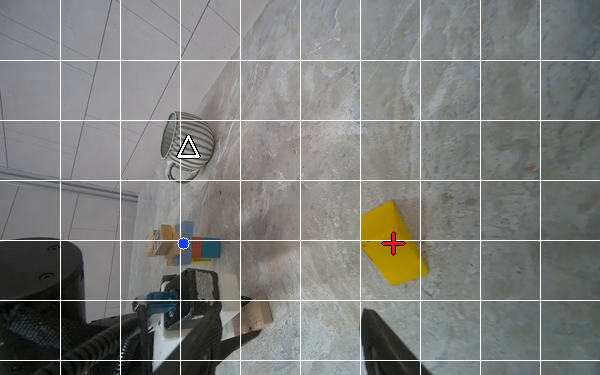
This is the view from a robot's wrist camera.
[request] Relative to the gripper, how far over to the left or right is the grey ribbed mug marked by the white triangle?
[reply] left by 17.6cm
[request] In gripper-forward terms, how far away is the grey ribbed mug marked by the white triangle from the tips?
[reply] roughly 32.1cm
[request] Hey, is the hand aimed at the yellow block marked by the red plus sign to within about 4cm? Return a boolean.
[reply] false
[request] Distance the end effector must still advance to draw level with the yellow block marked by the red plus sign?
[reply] roughly 5.7cm
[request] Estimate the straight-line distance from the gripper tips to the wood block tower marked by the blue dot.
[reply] roughly 26.3cm
